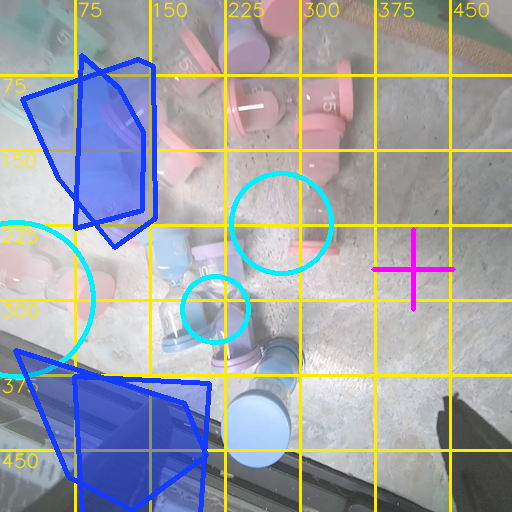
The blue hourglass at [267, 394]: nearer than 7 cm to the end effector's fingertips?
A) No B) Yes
A) No
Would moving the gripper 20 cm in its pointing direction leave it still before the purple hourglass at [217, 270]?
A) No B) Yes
A) No
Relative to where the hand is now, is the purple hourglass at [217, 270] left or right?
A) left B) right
A) left
